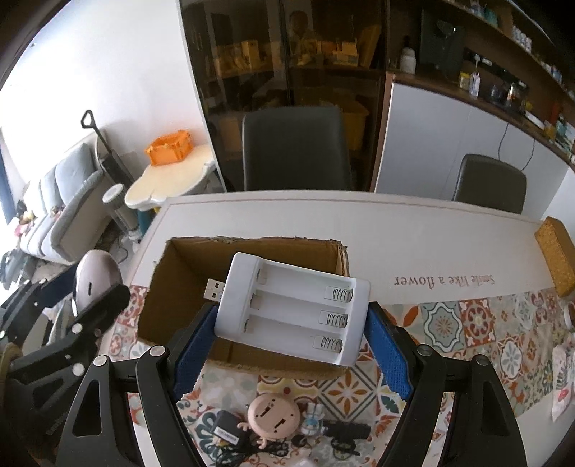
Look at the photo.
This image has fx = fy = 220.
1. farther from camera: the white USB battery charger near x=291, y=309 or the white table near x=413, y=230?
white table
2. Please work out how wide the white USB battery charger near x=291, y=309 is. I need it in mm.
46
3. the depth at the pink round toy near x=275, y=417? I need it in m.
0.23
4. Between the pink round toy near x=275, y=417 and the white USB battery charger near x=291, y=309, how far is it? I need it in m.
0.23
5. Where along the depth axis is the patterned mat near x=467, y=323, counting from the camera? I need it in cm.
30
